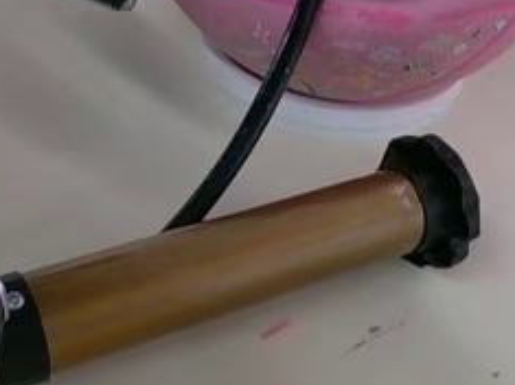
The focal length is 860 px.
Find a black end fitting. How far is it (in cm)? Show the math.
Pixel: (424, 158)
Opposite edges: (417, 138), (452, 265)
Size in the image = √((452 - 417)² + (265 - 138)²) = 132 px
Real size ≈ 4.2 cm
Depth = focal length × real size / size in the image = 860 × 4.2 / 132 = 27.4 cm
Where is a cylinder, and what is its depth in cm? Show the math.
Pixel: (108, 300)
Opposite edges: (216, 220), (241, 304)
Size in the image = √((241 - 216)² + (304 - 220)²) = 88 px
Real size ≈ 2.5 cm
Depth = focal length × real size / size in the image = 860 × 2.5 / 88 = 24.4 cm
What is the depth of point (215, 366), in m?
0.259
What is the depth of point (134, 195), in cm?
31.2
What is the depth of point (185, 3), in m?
0.317
